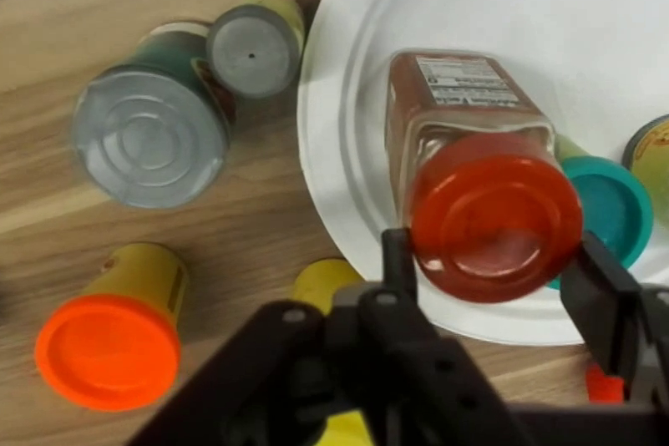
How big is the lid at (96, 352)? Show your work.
Real span ≈ 5.1 cm
Edge pixels: (35, 352), (179, 352)
Apparent span = 179 − 35 = 144 px
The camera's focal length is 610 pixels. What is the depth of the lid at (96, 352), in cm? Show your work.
Distance = focal length × real span ÷ apparent span = 610 × 5.1 ÷ 144 = 21.6 cm
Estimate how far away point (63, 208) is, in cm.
25.9
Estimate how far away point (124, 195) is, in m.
0.188
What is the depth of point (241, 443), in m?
0.092
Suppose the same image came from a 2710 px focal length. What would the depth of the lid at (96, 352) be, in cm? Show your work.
Distance = focal length × real span ÷ apparent span = 2710 × 5.1 ÷ 144 = 96.0 cm
